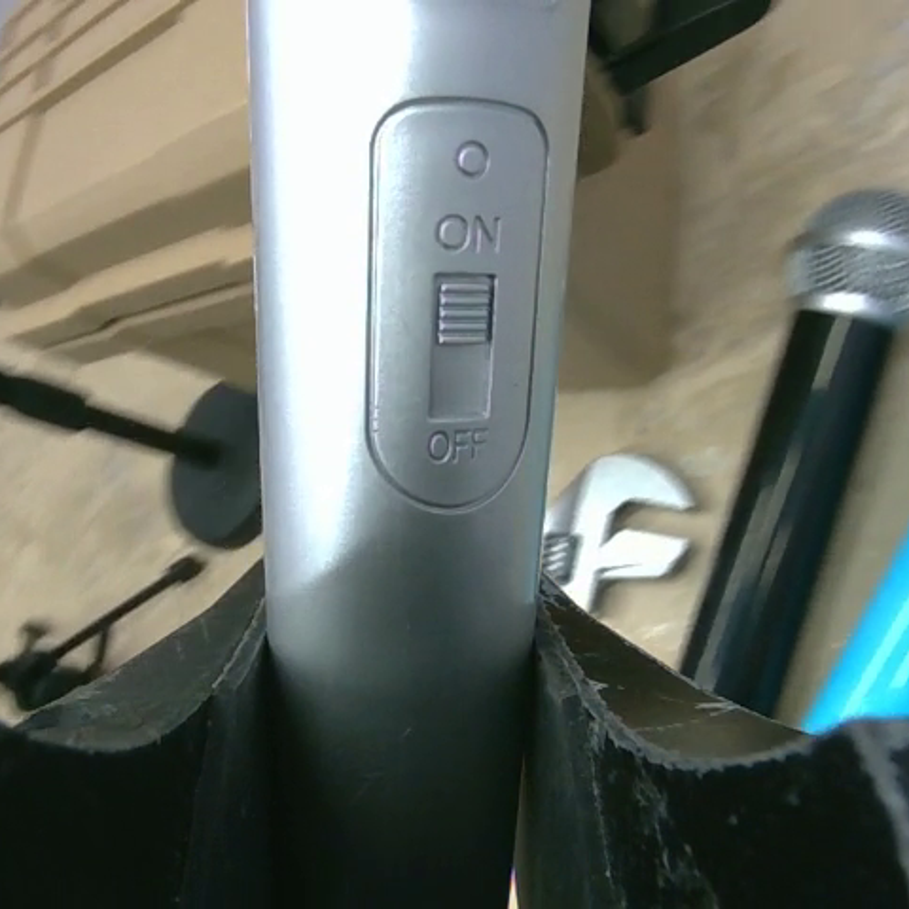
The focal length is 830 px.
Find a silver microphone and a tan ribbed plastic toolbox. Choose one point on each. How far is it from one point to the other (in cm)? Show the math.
Silver microphone: at (417, 93), depth ~ 7.0 cm
Tan ribbed plastic toolbox: at (105, 218), depth ~ 24.9 cm
Gap across the image ~ 10.3 cm
Depth gap = 24.9 - 7.0 = 17.9 cm
Straight-line distance = sqrt(gap across the image**2 + depth gap**2) = sqrt(10.3**2 + 17.9**2) = 20.7 cm
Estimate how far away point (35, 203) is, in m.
0.27
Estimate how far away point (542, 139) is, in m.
0.07
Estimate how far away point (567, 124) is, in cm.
7.6
